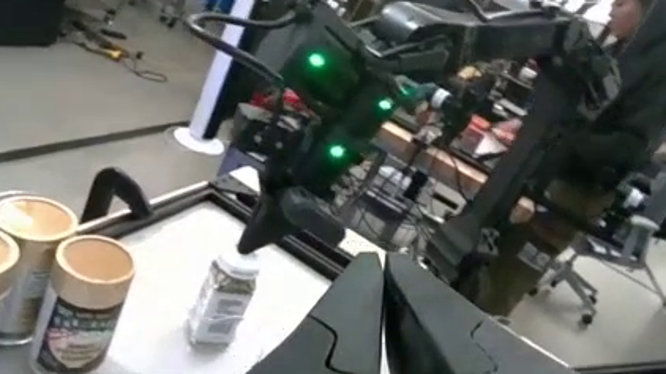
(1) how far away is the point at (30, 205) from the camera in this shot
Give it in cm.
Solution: 40.9 centimeters.
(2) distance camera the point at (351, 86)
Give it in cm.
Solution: 43.3 centimeters.
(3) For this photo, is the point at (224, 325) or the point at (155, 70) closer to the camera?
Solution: The point at (224, 325).
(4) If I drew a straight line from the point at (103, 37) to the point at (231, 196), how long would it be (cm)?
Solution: 386.3 centimeters.
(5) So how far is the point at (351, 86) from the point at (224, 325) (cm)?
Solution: 26.8 centimeters.
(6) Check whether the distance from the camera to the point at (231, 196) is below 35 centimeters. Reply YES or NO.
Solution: NO.
